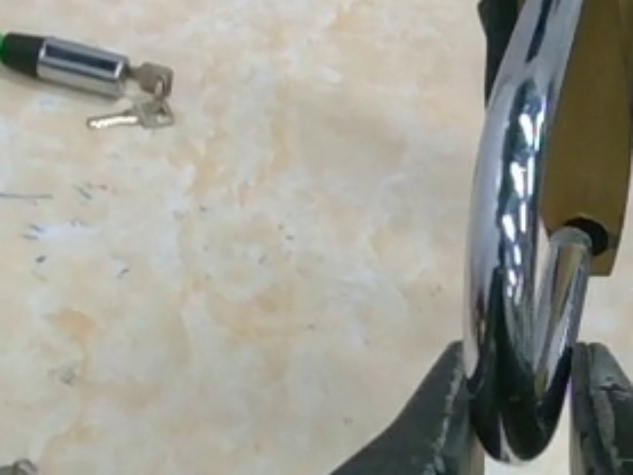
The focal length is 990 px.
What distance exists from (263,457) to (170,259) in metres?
0.110

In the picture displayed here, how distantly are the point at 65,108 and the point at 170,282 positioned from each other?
4.80 inches

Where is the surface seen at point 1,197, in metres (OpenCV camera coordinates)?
(-0.137, -0.018, 0.479)

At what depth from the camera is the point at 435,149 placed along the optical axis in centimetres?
55.2

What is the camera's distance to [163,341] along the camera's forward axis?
0.437 metres

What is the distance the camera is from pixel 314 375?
0.436 m

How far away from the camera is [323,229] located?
19.56 inches

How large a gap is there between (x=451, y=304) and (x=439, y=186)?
0.083 metres

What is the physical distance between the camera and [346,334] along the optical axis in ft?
1.486

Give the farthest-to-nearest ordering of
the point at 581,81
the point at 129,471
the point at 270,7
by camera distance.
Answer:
the point at 270,7 > the point at 129,471 > the point at 581,81

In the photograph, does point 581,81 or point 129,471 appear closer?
point 581,81

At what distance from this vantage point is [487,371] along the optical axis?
116mm

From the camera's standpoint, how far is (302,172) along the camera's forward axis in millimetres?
522

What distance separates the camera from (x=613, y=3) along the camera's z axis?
0.138 meters

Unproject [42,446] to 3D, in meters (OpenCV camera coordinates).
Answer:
(-0.099, 0.078, 0.397)

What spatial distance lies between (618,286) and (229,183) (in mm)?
205

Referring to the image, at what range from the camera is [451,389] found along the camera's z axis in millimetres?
118

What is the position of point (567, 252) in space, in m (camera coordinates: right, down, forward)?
(0.035, 0.002, 0.135)

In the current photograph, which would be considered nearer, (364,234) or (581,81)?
(581,81)

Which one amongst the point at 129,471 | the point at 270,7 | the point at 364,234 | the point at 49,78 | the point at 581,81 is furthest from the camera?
the point at 270,7

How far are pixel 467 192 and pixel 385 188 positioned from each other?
4.6cm
